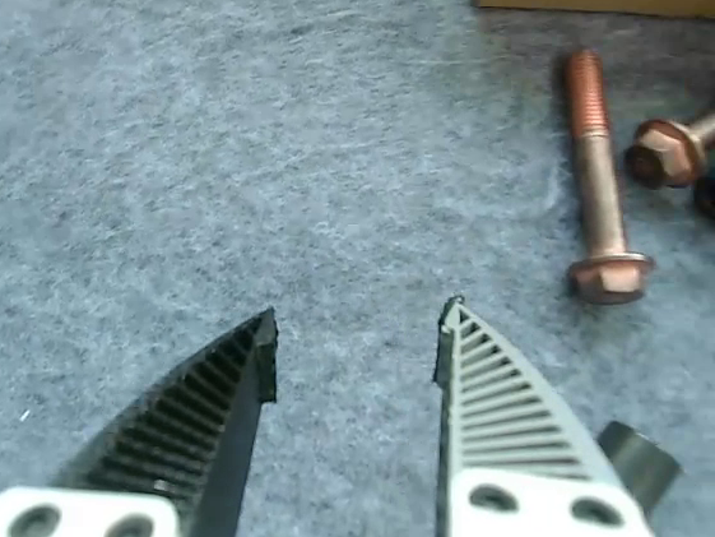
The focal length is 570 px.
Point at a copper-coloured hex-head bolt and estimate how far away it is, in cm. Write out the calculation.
Position in the image: (665, 154)
Opposite edges: (667, 119), (675, 187)
Apparent size = √((675 - 667)² + (187 - 119)²) = 68 px
Real size ≈ 1.8 cm
Distance from the camera = focal length · real size / apparent size = 570 · 1.8 / 68 = 15.1 cm
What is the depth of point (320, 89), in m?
0.175
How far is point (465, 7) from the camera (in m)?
0.178
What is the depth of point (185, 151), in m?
0.173
